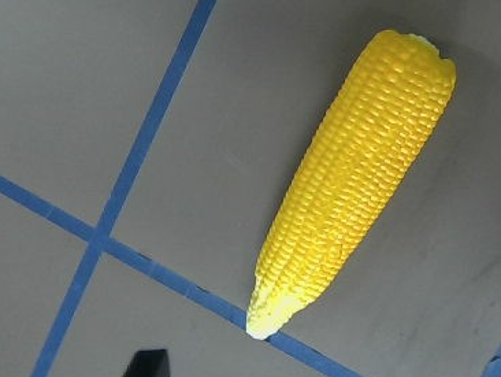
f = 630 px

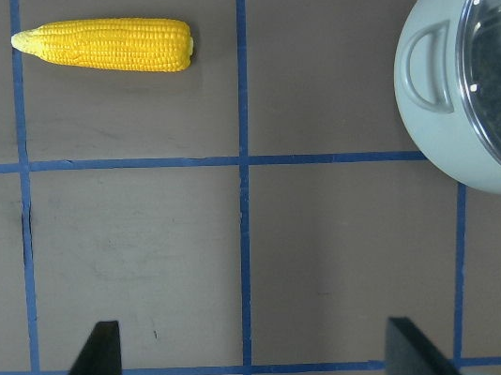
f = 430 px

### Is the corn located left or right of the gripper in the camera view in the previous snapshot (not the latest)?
right

